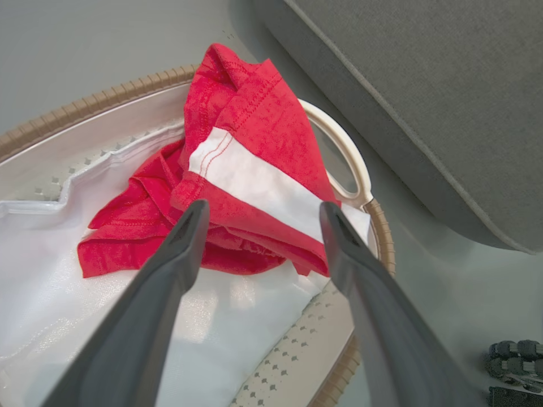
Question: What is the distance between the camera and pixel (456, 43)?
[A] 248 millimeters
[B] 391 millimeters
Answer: A

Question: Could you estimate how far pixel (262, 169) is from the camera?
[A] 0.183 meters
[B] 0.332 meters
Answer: A

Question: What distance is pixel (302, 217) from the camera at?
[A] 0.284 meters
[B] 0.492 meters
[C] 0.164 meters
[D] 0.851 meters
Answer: C

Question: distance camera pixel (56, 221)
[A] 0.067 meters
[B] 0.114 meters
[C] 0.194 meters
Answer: C

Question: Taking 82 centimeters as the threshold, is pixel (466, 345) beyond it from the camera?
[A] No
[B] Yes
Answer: A

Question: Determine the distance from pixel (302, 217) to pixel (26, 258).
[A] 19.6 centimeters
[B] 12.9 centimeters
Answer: A

